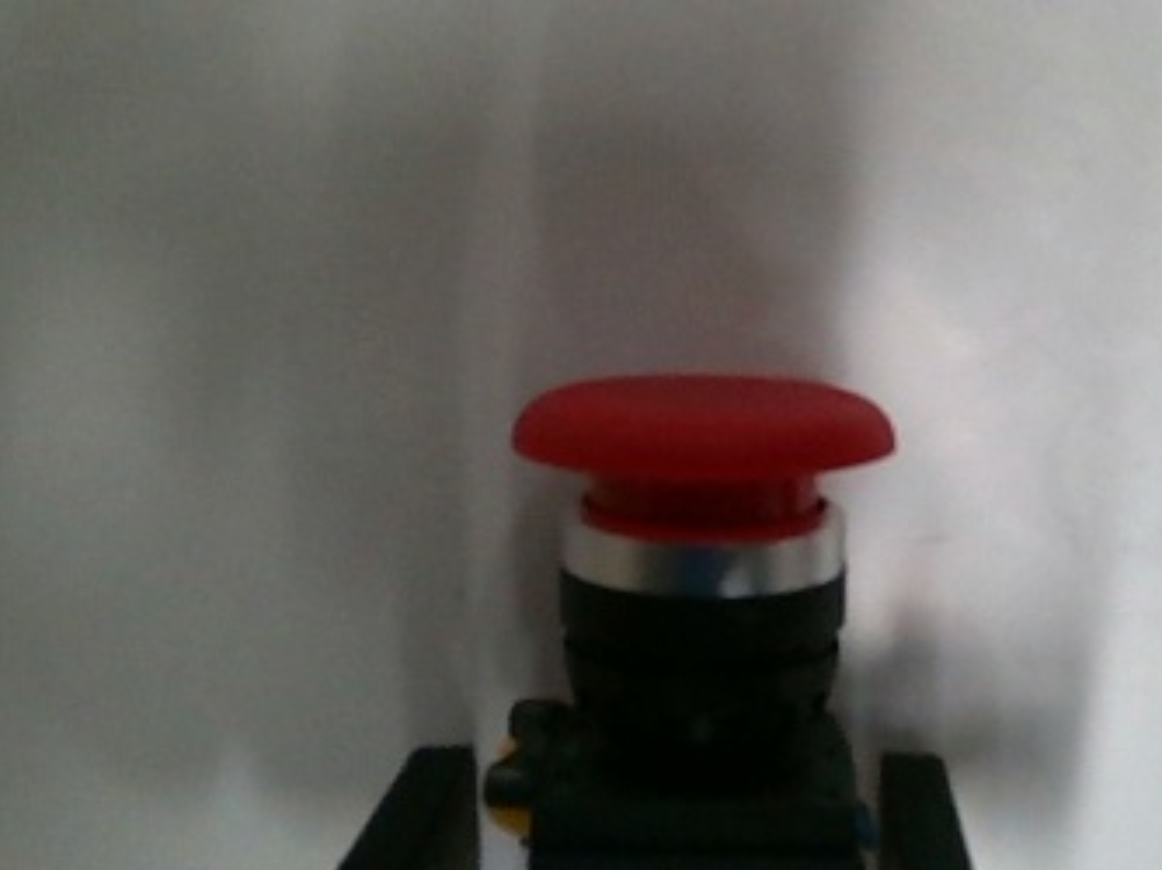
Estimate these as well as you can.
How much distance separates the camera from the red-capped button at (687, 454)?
13.3 cm.
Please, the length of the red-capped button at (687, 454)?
3.6 cm.
